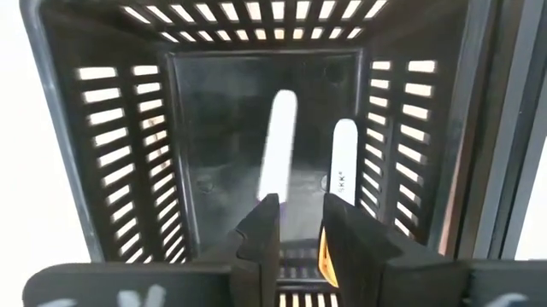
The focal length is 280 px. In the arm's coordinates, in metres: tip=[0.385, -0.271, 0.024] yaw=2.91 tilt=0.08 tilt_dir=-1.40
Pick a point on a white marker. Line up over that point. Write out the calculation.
White marker: at (276, 159)
Spot straight below the gripper: (297, 176)
Offset right in the image: about -0.010 m
Offset up in the image: about 0.009 m
Image right, in the arm's axes = (cos(yaw), sin(yaw)) = (cos(2.91), sin(2.91)) = (-0.973, 0.230)
Image up, in the arm's axes = (-sin(yaw), cos(yaw)) = (-0.230, -0.973)
Move = offset right * image right + offset up * image up = -0.010 * (-0.973, 0.230) + 0.009 * (-0.230, -0.973) = (0.008, -0.011) m
New position = tip + move = (0.385, -0.271) + (0.008, -0.011) = (0.393, -0.282) m
Length of the move = sqrt(0.008^2 + (-0.011)^2) = 0.014 m
Lined up already (within 0.02 m)? 0.014 < 0.02, so yes
